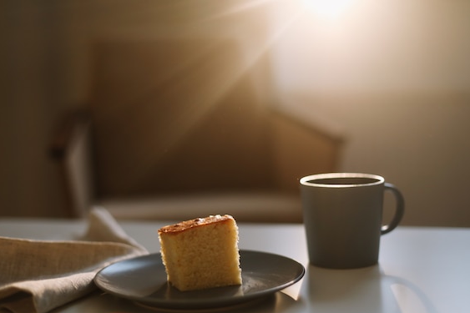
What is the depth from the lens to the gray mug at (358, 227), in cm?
73.7
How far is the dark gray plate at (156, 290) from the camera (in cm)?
62.9
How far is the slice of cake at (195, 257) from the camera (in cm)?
62.0
